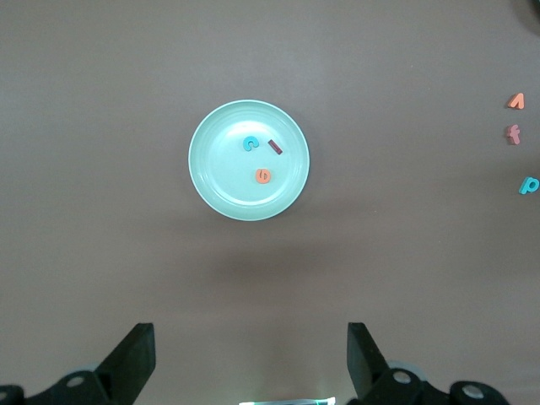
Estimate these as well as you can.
Input: narrower than 300 mm, the green plate seen at column 212, row 177? Answer in JSON.
Output: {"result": true}
